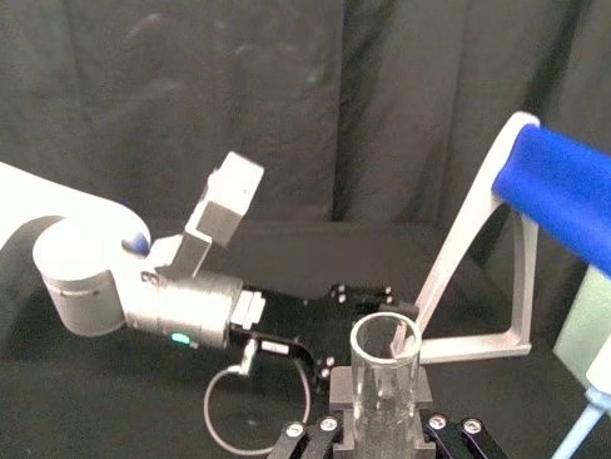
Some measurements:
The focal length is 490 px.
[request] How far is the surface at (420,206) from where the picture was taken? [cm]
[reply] around 87.1 cm
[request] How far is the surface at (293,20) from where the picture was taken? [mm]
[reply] around 700 mm
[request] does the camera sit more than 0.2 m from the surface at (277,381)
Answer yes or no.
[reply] yes
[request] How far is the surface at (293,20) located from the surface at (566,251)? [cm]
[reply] around 63.6 cm
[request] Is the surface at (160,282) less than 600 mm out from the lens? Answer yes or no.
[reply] yes
